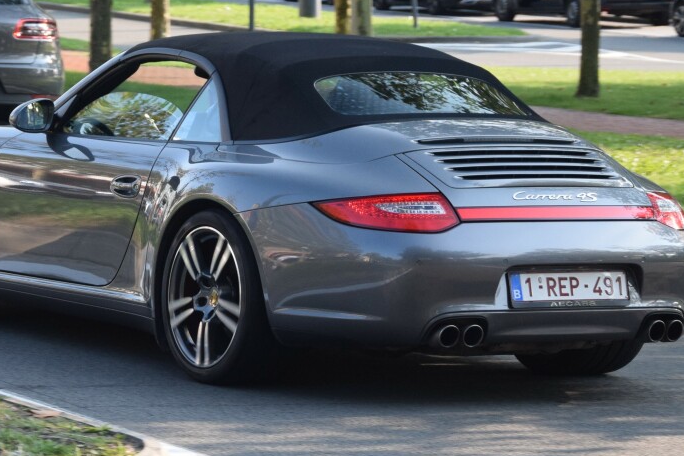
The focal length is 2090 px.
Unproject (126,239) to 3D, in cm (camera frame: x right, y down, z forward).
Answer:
(-85, 5, 822)

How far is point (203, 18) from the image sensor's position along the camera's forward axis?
1498 inches

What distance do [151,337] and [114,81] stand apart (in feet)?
3.79

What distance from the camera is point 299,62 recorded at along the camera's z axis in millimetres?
8143

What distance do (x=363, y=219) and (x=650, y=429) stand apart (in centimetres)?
123

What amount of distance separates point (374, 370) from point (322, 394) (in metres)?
0.60

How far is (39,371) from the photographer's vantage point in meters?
8.13

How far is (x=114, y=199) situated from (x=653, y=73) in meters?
19.4

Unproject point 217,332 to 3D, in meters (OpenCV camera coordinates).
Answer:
(-0.46, 0.39, 7.77)

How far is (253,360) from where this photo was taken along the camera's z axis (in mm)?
7647

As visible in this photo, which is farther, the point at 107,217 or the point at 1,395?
the point at 107,217

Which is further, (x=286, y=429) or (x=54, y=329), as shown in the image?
(x=54, y=329)

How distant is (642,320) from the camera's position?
7609 millimetres

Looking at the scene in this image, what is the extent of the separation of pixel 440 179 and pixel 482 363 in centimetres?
149

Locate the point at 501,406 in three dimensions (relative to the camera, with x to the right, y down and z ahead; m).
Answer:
(0.58, 0.65, 7.68)

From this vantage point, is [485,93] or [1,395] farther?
[485,93]

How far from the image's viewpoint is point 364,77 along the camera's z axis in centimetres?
820

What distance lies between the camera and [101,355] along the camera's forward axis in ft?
28.1

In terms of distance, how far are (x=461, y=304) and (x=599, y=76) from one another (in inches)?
733

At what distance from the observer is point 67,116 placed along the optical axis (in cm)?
885

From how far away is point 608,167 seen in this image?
7840 millimetres
